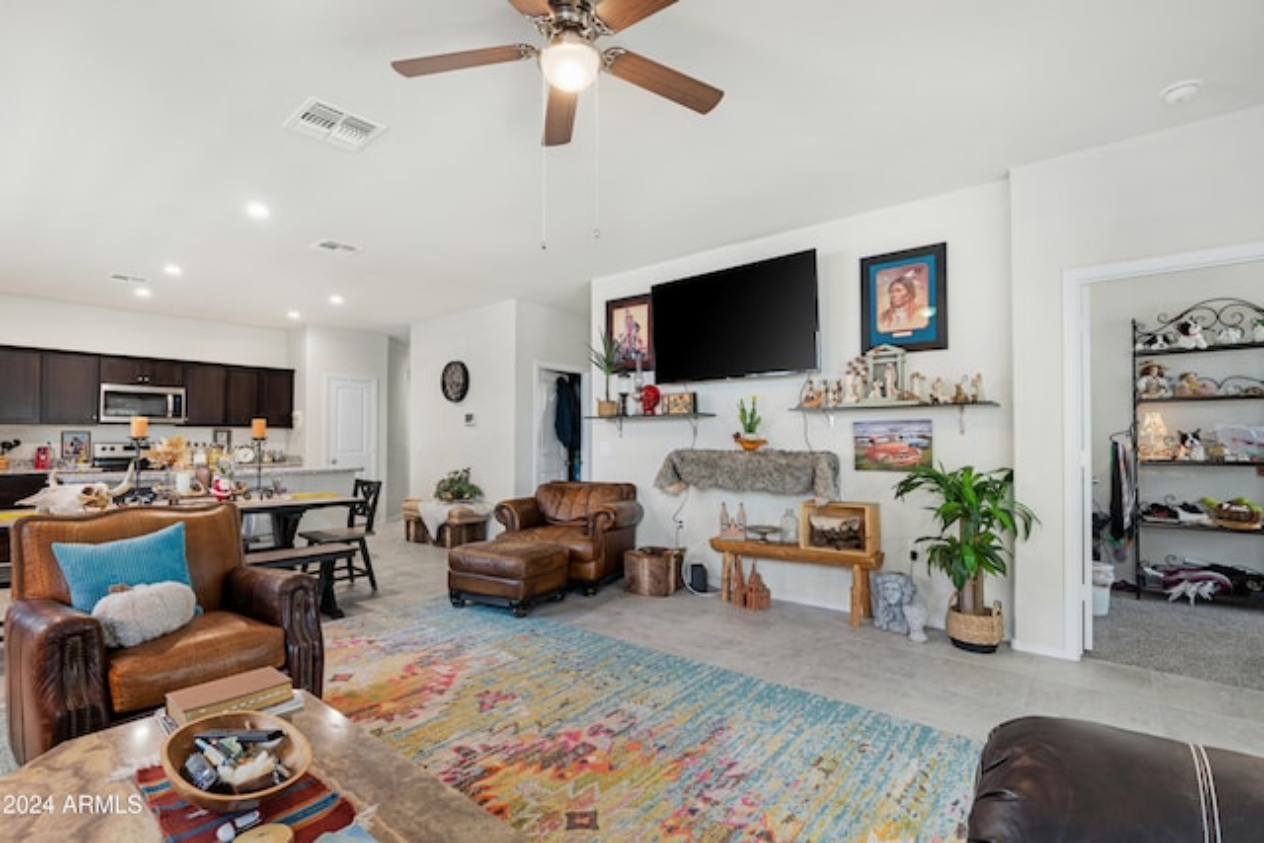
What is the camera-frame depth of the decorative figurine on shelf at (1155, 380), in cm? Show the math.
Edge pixels: (1153, 360), (1153, 399)
Real span across the view ≈ 30.1 cm
Span in pixels = 399 - 360 = 39 px
Focal length ≈ 580 px
Depth = focal length × real span / span in pixels = 580 × 30.1 / 39 = 447.6 cm
